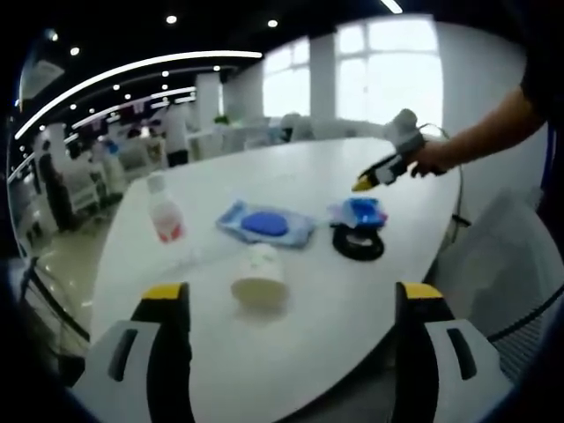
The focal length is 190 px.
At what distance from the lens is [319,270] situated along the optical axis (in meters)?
0.309

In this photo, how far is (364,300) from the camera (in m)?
0.245

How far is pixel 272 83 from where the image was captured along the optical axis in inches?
149.36

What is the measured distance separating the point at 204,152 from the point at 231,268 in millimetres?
3001

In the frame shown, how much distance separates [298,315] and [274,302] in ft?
0.131

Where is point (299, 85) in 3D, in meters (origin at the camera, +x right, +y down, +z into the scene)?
(0.197, -2.496, 3.266)

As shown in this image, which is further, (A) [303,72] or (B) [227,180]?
(A) [303,72]

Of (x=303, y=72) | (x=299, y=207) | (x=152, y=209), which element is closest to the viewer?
(x=152, y=209)

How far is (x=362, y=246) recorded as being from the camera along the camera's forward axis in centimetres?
34.0

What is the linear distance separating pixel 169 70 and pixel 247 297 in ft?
18.874

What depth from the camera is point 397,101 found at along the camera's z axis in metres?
1.963

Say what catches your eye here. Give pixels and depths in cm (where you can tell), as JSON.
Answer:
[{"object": "black coiled cable", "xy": [359, 244]}, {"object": "red label", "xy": [170, 236], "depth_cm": 27.0}]

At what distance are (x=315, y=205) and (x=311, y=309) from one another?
1.045ft

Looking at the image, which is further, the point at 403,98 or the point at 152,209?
the point at 403,98

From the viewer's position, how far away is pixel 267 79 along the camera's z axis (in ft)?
12.700

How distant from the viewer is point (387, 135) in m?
0.298

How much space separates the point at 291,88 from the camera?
3447mm

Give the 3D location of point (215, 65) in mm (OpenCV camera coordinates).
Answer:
(-2115, -4049, 3897)
